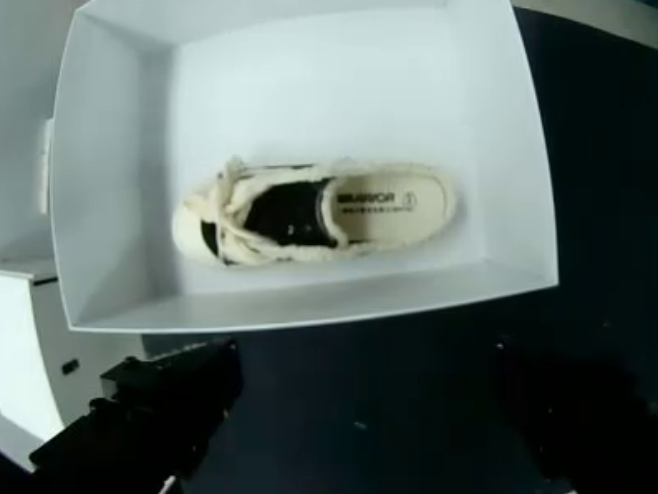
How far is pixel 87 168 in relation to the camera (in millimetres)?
269

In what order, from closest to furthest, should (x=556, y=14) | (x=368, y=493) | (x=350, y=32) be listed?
(x=350, y=32) < (x=368, y=493) < (x=556, y=14)

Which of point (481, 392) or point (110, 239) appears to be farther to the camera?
point (481, 392)

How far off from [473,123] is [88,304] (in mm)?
405

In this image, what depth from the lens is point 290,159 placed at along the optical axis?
34.2cm

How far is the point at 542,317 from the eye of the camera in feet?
1.09

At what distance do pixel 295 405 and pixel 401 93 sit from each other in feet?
1.16

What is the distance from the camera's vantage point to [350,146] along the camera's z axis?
33.5cm

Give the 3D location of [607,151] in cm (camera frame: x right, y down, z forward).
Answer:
(33.0, -10.9, 30.9)

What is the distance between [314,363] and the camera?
1.170ft

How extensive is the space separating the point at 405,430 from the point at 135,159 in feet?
1.42

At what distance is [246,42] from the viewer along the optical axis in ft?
1.10

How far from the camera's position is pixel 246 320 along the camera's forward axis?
0.23m

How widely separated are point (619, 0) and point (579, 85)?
149.3cm

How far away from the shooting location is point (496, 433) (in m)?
0.34

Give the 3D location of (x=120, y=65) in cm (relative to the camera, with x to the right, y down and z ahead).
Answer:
(-24.3, -19.7, 30.6)

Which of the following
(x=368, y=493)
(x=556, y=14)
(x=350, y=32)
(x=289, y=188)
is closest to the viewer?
(x=289, y=188)

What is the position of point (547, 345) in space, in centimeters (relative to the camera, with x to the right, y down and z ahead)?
(24.5, 11.8, 33.2)

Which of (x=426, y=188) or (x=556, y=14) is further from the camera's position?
(x=556, y=14)

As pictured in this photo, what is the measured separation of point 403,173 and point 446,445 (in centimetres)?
31.5

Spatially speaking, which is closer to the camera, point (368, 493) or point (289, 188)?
point (289, 188)

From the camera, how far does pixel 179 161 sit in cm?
35.4

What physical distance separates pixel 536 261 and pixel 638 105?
0.33 meters
